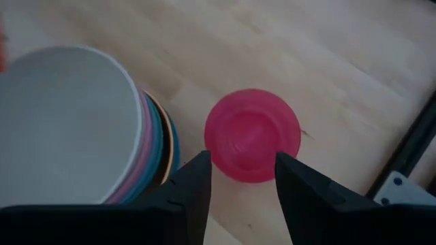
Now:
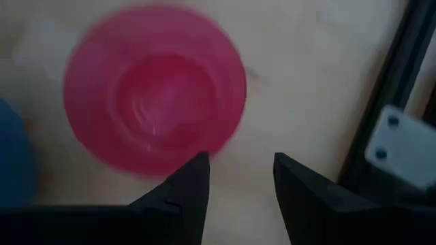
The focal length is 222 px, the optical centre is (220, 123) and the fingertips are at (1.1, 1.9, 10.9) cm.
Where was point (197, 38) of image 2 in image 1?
[275, 107]
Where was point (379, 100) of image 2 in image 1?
[390, 166]
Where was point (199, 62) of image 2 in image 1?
[273, 121]
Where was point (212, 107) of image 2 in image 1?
[276, 148]
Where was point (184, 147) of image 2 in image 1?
[254, 168]
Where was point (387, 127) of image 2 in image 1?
[393, 184]
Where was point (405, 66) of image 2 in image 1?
[413, 147]
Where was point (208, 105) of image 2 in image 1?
[274, 146]
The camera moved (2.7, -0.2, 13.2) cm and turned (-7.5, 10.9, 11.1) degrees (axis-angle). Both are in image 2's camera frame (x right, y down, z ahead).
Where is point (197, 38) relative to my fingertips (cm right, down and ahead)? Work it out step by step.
Match in image 1: (275, 107)
Lens distortion: small
Corrected for the turn = (275, 107) rotated by (7.5, -10.9, -11.1) degrees = (226, 72)
Parallax in y = 72 − 38 = 34 px
Pixels from centre = 72 − 123 = -51 px
Depth = (focal length × move down − pixels from centre × move ahead) ÷ parallax = (222 × (-0.2) − (-51) × 13.2) ÷ 34 = (-44.4 − (-673.2)) ÷ 34 = 628.8 ÷ 34 = 18.5 cm
Right of the camera = (x − centre x) × depth ÷ focal length = (197 − 220) × 18.5 ÷ 222 = -1.9 cm
Down from the camera = (y − centre y) × depth ÷ focal length = (38 − 123) × 18.5 ÷ 222 = -7.1 cm
From the fingertips = (right, down, depth) − fingertips = (-1.9, -7.1, 18.5) − (1.1, 1.9, 10.9) = (-3.0, -9.0, 7.6) cm
Would closing now pinch that exact spot? no
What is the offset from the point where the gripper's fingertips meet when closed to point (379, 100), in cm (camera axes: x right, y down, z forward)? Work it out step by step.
Match in image 1: (390, 166)
Lens distortion: small
Corrected for the turn = (390, 166) rotated by (7.5, -10.9, -11.1) degrees = (332, 108)
Parallax in x = 332 − 379 = -47 px
Pixels from centre = 332 − 220 = 112 px
Depth = (focal length × move right − pixels from centre × move ahead) ÷ parallax = (222 × 2.7 − 112 × 13.2) ÷ (-47) = (599.4 − 1478.4) ÷ (-47) = -879 ÷ (-47) = 18.7 cm
Right of the camera ≈ 13.6 cm
Down from the camera ≈ -2.0 cm
From the fingertips = (right, down, depth) − fingertips = (13.6, -2.0, 18.7) − (1.1, 1.9, 10.9) = (12.5, -3.9, 7.8) cm
Would closing now pinch that exact spot? no
